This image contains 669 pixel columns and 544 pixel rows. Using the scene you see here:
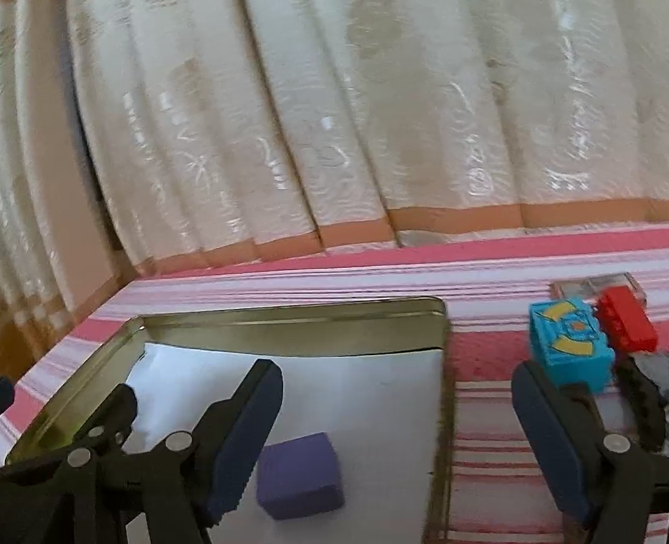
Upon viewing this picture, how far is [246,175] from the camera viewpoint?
0.46m

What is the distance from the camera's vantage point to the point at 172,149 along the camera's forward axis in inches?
18.80

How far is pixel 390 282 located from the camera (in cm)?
37.8

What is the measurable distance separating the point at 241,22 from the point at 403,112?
0.714 feet

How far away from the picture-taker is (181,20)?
0.40 metres

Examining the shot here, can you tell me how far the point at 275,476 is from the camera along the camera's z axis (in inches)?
6.51

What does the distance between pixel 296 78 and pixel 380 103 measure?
0.10 m

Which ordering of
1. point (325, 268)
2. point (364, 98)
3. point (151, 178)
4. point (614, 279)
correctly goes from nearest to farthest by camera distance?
point (614, 279)
point (364, 98)
point (325, 268)
point (151, 178)

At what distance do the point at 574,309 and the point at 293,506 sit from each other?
0.20 m

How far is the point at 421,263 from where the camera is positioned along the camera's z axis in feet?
1.30

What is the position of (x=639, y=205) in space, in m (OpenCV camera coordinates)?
(0.350, -0.078, 0.328)

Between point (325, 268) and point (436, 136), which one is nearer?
point (436, 136)

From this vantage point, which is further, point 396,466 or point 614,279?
point 614,279

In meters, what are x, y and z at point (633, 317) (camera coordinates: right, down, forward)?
(0.183, 0.030, 0.179)

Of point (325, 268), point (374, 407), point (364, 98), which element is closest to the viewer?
point (374, 407)

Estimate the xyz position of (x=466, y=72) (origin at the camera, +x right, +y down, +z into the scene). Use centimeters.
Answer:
(12.5, -19.9, 32.1)

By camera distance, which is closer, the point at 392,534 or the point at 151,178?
the point at 392,534

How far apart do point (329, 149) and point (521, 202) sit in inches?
8.86

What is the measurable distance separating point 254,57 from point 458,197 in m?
0.28

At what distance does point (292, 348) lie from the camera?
28.2 cm

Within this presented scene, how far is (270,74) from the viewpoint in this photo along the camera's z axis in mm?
372

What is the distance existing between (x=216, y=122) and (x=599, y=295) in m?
0.46

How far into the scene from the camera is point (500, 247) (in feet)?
1.25
